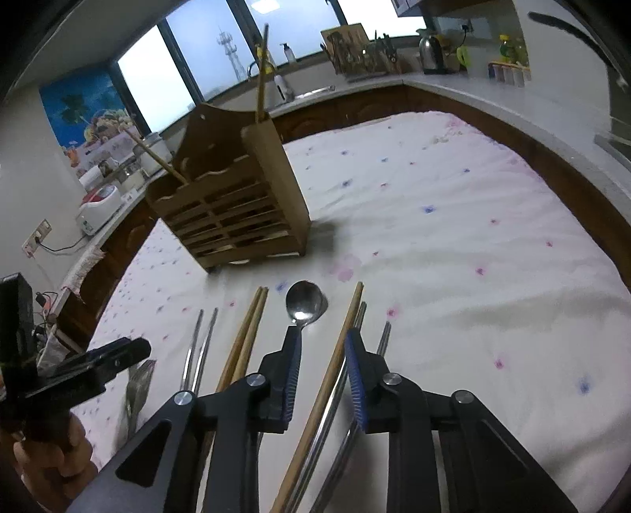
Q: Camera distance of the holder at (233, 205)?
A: ~219 millimeters
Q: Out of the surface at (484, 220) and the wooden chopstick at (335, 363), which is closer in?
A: the wooden chopstick at (335, 363)
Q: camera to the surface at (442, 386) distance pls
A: ~124 millimeters
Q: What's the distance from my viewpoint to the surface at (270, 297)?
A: ~225 millimeters
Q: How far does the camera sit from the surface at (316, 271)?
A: ~230 millimeters
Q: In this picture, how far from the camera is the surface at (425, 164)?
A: ~297 millimeters
